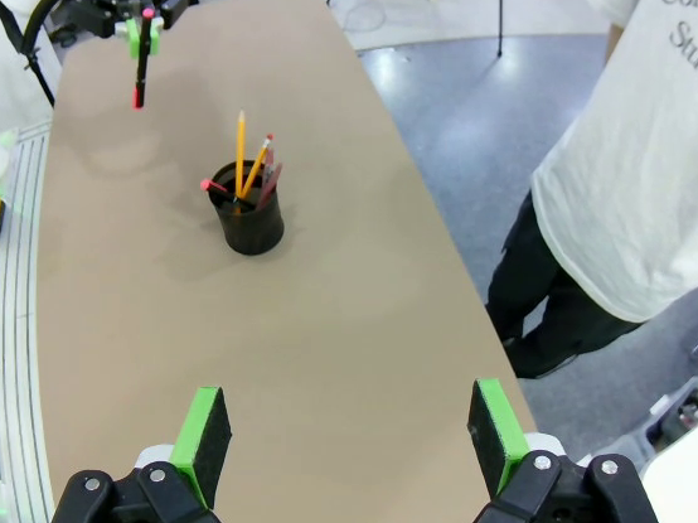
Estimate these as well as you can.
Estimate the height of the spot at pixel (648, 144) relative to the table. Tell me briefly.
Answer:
It's 176 millimetres up.
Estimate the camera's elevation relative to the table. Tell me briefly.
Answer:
The camera is at 526 millimetres.
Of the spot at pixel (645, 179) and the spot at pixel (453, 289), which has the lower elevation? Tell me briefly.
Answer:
The spot at pixel (453, 289) is lower.
